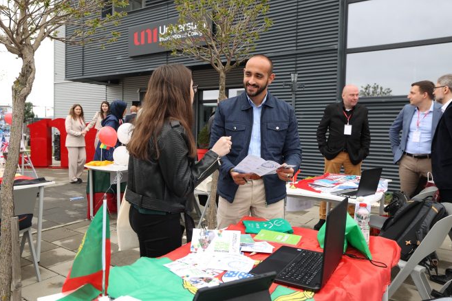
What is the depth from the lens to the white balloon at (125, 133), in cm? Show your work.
Edge pixels: (125, 123), (125, 144)
Actual size parallel to the image plane ~ 32.1 cm
Apparent size = 144 - 123 = 21 px
Focal length ~ 350 px
Depth = focal length * actual size / apparent size = 350 * 32.1 / 21 = 535.0 cm
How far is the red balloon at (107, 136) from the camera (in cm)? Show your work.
Edge pixels: (108, 126), (108, 147)
Actual size parallel to the image plane ~ 34.2 cm
Apparent size = 147 - 126 = 21 px
Depth = focal length * actual size / apparent size = 350 * 34.2 / 21 = 570.0 cm
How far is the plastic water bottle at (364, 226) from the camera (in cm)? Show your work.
Edge pixels: (366, 203), (366, 243)
Actual size parallel to the image plane ~ 22.3 cm
Apparent size = 243 - 203 = 40 px
Depth = focal length * actual size / apparent size = 350 * 22.3 / 40 = 195.1 cm
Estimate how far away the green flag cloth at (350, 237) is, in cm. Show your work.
Edge pixels: (316, 237), (364, 237)
Actual size parallel to the image plane ~ 24.5 cm
Apparent size = 364 - 316 = 48 px
Depth = focal length * actual size / apparent size = 350 * 24.5 / 48 = 178.6 cm
